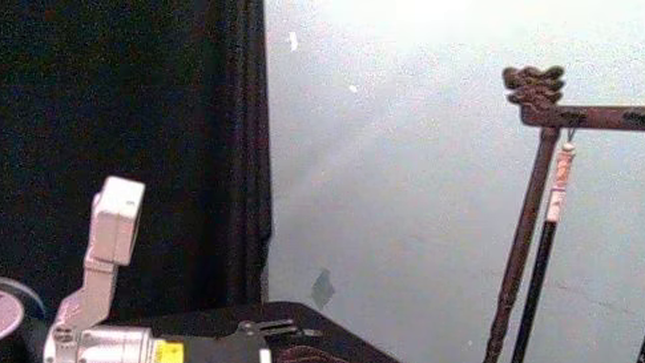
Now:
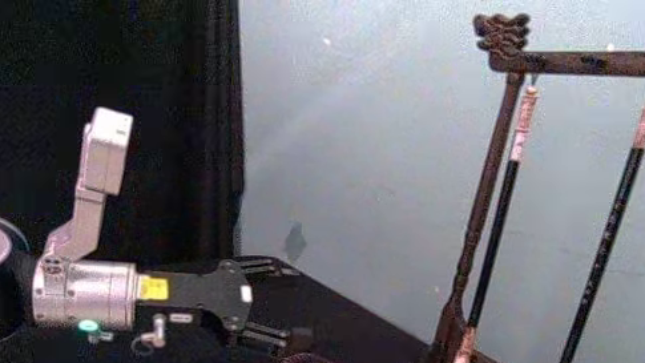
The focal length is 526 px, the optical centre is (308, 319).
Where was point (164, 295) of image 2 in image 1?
[179, 361]
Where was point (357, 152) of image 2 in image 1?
[384, 200]
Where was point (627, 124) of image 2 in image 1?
out of view
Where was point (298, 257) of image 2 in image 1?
[326, 304]
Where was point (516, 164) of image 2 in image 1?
[553, 225]
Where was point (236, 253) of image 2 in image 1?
[262, 301]
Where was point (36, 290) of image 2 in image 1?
[47, 359]
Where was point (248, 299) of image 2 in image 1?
out of view
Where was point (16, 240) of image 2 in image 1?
[30, 305]
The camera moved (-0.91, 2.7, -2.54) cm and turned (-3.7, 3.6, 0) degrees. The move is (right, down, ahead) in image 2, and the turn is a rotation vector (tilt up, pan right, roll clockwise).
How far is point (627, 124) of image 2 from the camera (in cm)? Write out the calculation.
Match in image 1: out of view, so can't triangulate
Estimated depth ≈ 47.0 cm
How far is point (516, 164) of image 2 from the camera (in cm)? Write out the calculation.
Match in image 1: (553, 225)
Lens distortion: small
With the camera's turn undone = (553, 225) rotated by (3.7, -3.6, 0) degrees = (517, 193)
Disparity in y = 193 − 164 = 29 px
Pixels from centre = 193 − 319 = -126 px
Depth = (focal length × move down − pixels from centre × move ahead) / disparity = (526 × 2.7 − (-126) × (-2.54)) / 29 = (1420.2 − 320.04) / 29 = 1100.16 / 29 = 37.9 cm
